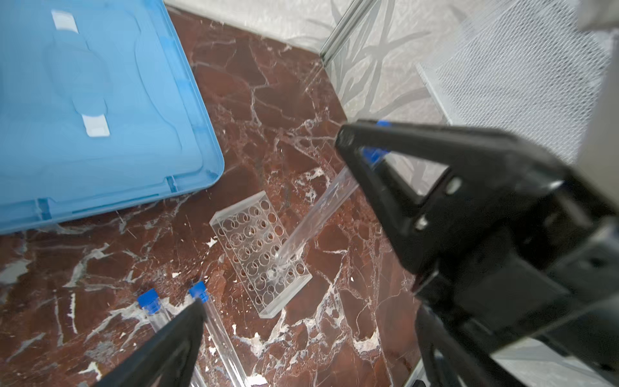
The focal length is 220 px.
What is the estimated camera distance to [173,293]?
236 millimetres

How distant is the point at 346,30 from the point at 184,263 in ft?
2.146

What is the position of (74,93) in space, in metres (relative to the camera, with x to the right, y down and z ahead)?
(-0.265, -0.105, 0.246)

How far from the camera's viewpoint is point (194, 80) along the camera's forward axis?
32.9 cm

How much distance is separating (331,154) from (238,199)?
0.241m

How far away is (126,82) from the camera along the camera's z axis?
11.14 inches

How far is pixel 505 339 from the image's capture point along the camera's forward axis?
73 mm

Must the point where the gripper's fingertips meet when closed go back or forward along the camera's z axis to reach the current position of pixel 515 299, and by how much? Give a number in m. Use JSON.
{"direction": "back", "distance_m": 0.027}

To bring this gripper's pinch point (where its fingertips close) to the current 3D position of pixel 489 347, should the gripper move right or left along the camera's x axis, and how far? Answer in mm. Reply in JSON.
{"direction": "right", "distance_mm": 65}

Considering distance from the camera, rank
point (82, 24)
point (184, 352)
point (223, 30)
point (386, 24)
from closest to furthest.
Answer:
point (184, 352) → point (82, 24) → point (223, 30) → point (386, 24)

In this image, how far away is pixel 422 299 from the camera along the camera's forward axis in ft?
0.319

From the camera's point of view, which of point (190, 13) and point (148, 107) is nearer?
point (148, 107)

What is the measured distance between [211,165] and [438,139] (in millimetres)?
290

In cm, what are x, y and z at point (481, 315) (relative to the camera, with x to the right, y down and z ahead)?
(6.0, 4.0, 7.5)

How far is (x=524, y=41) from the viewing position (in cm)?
36.5

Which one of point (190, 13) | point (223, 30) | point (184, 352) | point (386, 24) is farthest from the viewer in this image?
point (386, 24)

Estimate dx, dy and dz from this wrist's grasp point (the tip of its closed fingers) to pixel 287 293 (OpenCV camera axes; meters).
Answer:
(-0.026, 0.073, 0.192)

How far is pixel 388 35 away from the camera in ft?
1.775

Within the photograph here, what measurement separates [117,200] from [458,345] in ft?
0.993

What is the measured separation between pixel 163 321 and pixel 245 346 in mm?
94

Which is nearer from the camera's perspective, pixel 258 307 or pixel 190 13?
pixel 258 307

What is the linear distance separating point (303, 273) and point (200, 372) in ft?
0.530

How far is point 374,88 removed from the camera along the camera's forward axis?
592 millimetres

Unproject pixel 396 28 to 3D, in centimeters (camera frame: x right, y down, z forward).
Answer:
(21.3, -37.2, 52.5)

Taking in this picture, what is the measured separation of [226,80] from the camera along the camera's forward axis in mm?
388

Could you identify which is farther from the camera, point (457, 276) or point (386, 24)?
point (386, 24)

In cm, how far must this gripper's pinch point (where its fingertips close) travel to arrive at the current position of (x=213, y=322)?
20.5
